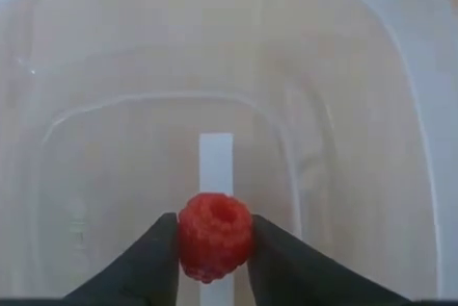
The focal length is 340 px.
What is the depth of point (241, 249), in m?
0.10
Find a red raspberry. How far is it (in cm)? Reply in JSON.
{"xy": [216, 241], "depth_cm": 9.3}
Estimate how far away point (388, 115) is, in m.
0.12
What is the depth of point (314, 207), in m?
0.12
